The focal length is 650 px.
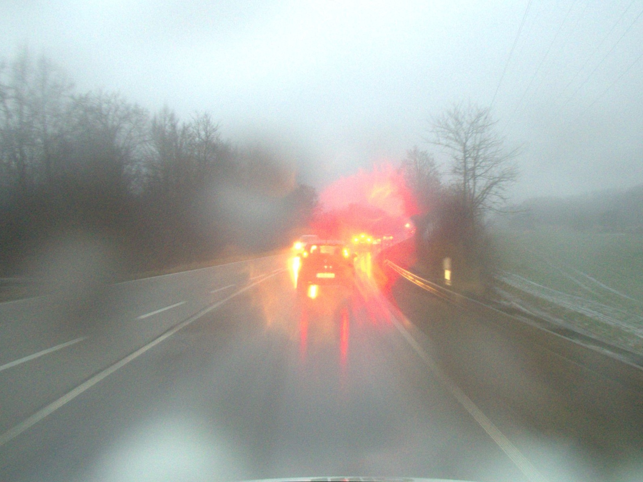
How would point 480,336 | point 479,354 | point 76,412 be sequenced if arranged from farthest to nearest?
1. point 480,336
2. point 479,354
3. point 76,412

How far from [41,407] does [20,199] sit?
21.2 m

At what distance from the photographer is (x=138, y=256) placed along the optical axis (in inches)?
1281

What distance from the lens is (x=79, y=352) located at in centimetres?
865

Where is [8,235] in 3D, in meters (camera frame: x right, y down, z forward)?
(-11.48, -0.17, 23.91)

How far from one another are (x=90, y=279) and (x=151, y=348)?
42.7 ft

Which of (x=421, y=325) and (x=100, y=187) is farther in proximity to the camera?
(x=100, y=187)

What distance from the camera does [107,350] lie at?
28.7 feet

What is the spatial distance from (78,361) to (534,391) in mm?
5412

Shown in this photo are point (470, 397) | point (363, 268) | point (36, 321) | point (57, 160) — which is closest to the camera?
point (470, 397)

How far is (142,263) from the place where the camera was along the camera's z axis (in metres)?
34.6

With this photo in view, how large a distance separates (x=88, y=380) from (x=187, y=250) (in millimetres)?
37783

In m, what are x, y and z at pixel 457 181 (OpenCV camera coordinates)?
(6.15, -2.56, 29.29)

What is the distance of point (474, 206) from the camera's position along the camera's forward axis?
29210mm

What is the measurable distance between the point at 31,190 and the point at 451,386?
22639mm

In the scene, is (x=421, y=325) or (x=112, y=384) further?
(x=421, y=325)

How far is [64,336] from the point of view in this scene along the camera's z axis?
32.7ft

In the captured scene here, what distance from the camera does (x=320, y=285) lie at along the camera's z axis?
56.6 feet

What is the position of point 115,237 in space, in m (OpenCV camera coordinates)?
(-9.69, -0.15, 30.58)

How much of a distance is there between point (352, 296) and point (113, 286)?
8.05 meters

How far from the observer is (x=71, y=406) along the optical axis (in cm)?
601

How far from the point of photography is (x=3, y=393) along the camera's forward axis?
6368 millimetres

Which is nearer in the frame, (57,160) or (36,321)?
(36,321)
